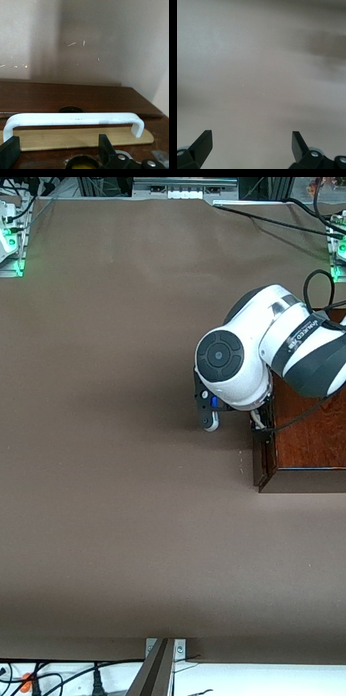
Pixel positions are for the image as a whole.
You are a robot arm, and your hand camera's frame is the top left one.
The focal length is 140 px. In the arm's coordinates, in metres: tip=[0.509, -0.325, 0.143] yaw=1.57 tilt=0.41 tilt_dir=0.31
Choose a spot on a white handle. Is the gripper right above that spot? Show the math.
White handle: at (73, 119)
Going straight down, the gripper lands at: (58, 137)
Gap right in the picture ≈ 0.016 m
Gap up in the picture ≈ 0.032 m
Picture right, in the arm's axes = (cos(yaw), sin(yaw)) = (cos(1.57), sin(1.57)) = (0.001, 1.000)
Picture up, in the arm's axes = (-sin(yaw), cos(yaw)) = (-1.000, 0.001)
Move = gap right * picture right + gap up * picture up = 0.016 * (0.001, 1.000) + 0.032 * (-1.000, 0.001) = (-0.032, 0.016) m
Target = tip + move = (0.509, -0.325) + (-0.032, 0.016) = (0.477, -0.309) m
Distance to move = sqrt((-0.032)^2 + 0.016^2) = 0.036 m
Lined up (within 0.02 m)? 0.036 >= 0.02, so no
